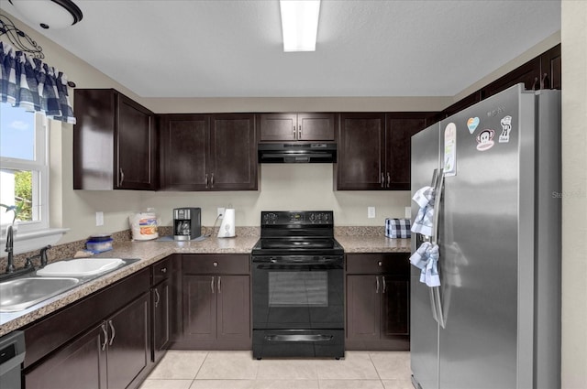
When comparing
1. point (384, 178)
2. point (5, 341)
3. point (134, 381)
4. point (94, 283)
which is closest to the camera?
point (5, 341)

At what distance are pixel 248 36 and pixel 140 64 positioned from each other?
41.0 inches

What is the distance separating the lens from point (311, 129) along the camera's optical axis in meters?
2.81

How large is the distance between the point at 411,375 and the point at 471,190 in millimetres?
1614

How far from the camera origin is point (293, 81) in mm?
2684

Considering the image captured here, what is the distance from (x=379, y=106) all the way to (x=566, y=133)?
2289 mm

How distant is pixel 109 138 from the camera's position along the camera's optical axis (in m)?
2.14

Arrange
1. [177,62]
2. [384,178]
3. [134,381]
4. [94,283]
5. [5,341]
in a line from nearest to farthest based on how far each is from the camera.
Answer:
1. [5,341]
2. [94,283]
3. [134,381]
4. [177,62]
5. [384,178]

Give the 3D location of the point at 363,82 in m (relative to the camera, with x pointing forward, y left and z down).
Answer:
(2.71, -0.68, -1.08)

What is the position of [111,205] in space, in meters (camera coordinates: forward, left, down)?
(2.60, 1.68, 0.10)

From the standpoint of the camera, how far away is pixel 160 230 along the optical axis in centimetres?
310

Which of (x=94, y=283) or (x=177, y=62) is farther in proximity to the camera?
(x=177, y=62)

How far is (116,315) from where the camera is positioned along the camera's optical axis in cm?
167

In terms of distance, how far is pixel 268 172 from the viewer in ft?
10.2

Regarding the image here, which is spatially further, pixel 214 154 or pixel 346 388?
pixel 214 154

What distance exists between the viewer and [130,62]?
90.7 inches

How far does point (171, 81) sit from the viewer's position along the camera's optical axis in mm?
2695

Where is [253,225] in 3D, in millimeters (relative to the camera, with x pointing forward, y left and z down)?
(3100, 440, 344)

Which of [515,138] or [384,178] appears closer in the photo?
[515,138]

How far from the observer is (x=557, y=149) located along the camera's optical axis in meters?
1.00

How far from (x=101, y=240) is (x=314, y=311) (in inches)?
71.7

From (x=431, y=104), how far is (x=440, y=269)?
2276 mm

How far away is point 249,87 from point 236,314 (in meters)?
2.15
